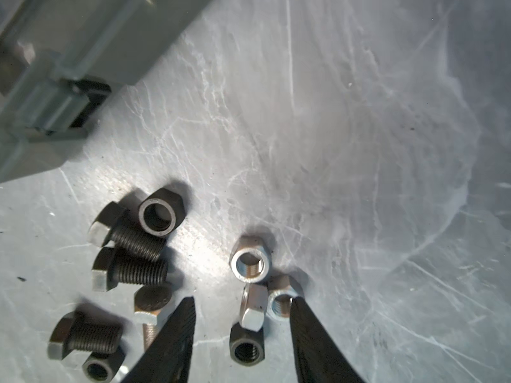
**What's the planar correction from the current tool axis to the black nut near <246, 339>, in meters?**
right by 0.004, down by 0.060

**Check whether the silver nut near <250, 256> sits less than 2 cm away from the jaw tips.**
No

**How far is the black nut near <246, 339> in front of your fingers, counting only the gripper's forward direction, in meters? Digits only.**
0.022

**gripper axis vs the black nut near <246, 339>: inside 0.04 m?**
No

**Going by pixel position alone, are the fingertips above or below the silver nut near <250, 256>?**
Below

